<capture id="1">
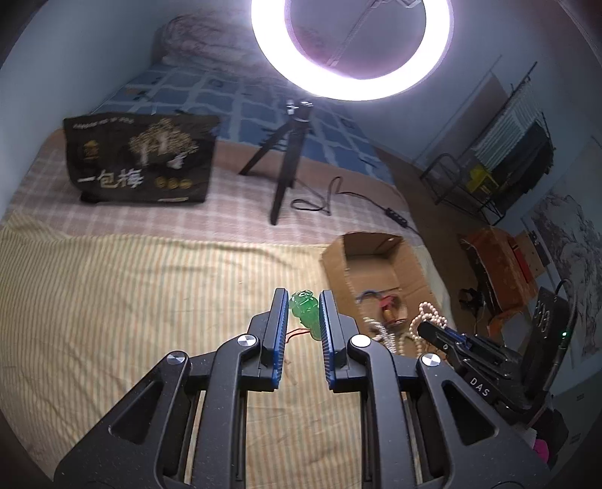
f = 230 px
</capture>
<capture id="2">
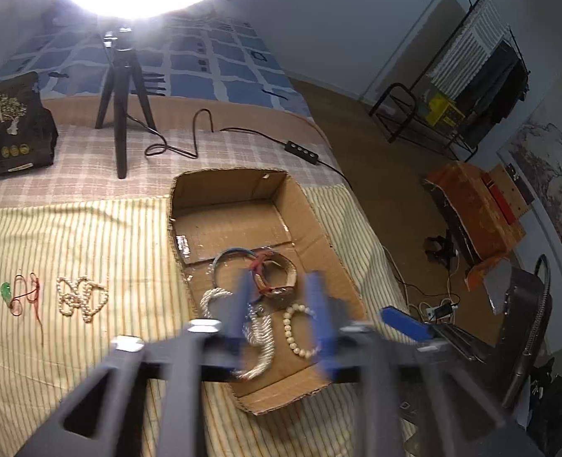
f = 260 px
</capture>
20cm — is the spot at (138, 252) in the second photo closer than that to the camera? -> nope
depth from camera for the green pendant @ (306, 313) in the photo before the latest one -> 13.3cm
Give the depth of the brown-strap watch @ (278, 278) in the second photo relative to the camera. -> 32.6cm
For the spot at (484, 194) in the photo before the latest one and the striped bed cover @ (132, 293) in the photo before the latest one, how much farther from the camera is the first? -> 155.7cm
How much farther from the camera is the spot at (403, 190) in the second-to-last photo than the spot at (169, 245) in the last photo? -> 127.1cm
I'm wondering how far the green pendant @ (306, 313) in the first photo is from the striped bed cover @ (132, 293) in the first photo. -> 23.1cm
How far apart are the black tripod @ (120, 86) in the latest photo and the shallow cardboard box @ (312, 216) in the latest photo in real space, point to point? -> 30.5cm
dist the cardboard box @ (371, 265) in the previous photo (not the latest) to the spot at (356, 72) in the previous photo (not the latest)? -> 32.7cm
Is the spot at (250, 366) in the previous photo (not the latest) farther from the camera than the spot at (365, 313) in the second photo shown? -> nope
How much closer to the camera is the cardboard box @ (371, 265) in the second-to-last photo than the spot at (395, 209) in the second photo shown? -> 78.4cm
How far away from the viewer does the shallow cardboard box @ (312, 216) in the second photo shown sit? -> 33.3cm
